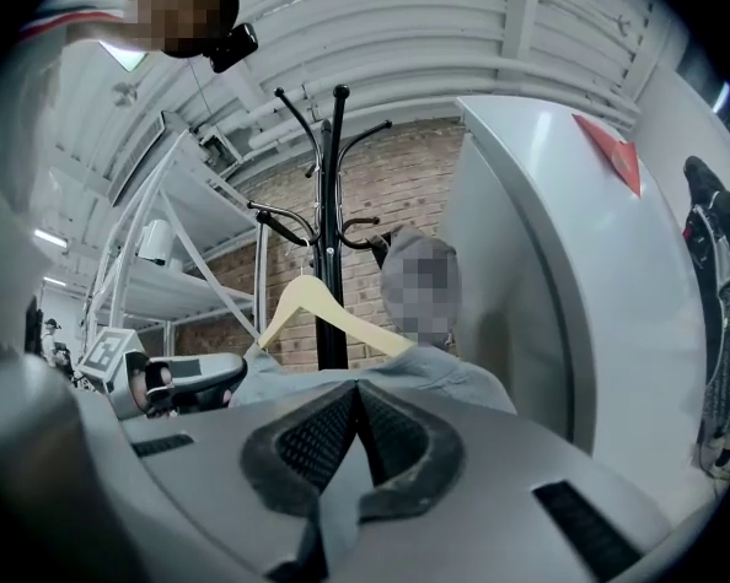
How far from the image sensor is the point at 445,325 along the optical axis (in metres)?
0.217

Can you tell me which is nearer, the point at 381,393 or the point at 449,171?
the point at 381,393

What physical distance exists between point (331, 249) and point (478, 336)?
37.7cm

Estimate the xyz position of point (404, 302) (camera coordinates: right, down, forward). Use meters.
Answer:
(0.047, 0.013, 0.217)

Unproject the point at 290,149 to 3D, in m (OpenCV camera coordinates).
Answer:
(-0.578, -1.138, 1.199)

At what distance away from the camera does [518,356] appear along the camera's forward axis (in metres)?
0.242

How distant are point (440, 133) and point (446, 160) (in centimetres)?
28.0

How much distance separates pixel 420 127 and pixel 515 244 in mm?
1302

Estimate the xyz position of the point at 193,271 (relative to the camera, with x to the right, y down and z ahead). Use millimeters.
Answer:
(-1328, -157, 1117)

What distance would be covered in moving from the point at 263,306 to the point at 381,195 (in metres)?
0.821

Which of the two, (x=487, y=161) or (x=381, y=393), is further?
(x=487, y=161)

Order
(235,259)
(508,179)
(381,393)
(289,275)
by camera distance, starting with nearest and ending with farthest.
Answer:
(381,393), (508,179), (289,275), (235,259)

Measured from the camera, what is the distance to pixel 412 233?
0.834 feet

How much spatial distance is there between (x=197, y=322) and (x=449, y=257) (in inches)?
60.77

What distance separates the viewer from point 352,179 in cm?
97.9

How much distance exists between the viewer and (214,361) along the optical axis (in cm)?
15.0

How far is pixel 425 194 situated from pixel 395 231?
74.2cm

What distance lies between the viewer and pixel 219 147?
105.4cm

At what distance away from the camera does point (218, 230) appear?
0.879 metres

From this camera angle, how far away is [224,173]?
107.4 centimetres

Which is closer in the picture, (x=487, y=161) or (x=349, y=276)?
(x=487, y=161)

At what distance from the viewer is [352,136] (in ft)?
3.563

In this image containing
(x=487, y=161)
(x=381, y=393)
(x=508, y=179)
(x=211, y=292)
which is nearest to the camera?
(x=381, y=393)
